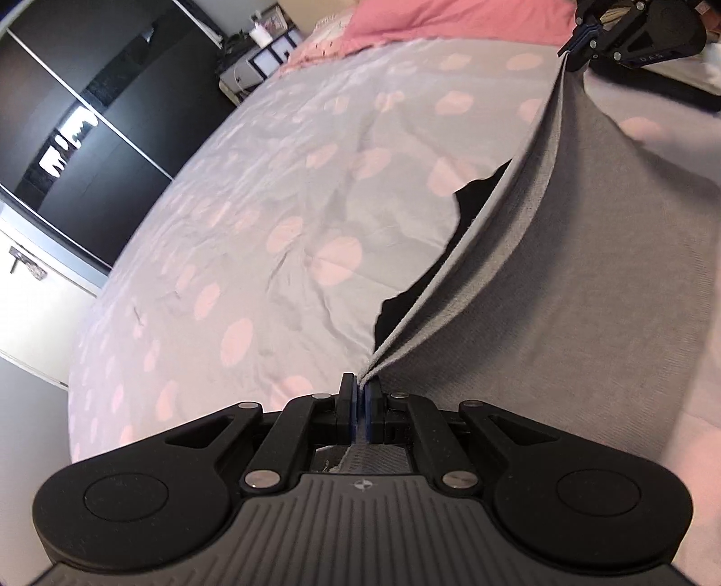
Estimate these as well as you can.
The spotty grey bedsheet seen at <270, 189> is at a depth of 60.1 cm.
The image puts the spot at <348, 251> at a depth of 39.9 cm.
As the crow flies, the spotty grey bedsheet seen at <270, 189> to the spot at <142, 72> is 194.3 cm.
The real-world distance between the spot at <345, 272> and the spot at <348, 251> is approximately 3.1 cm.
